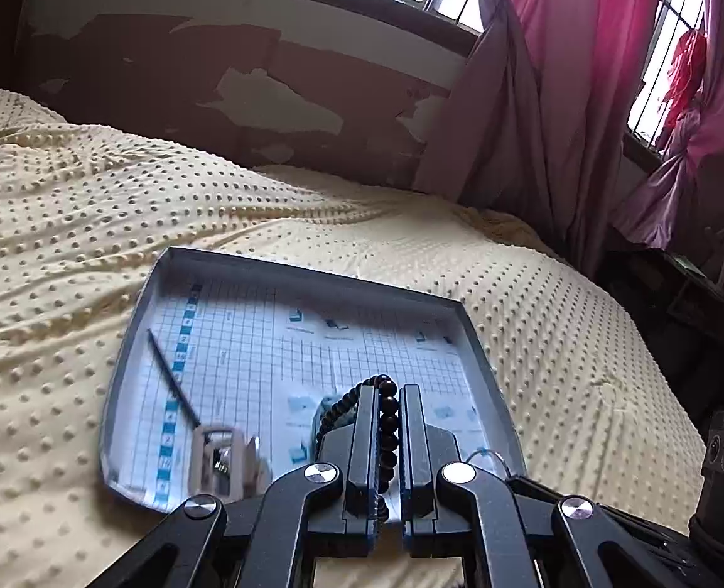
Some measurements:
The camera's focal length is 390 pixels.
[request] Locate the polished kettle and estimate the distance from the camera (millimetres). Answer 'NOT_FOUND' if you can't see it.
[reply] NOT_FOUND
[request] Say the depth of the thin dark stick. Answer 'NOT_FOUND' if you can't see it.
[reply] About 290 millimetres
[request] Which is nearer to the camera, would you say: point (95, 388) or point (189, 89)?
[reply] Point (95, 388)
